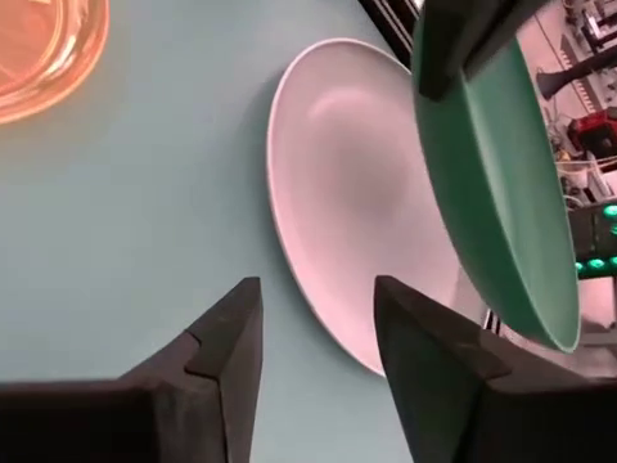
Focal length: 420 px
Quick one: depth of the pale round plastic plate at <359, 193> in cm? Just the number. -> 31.1
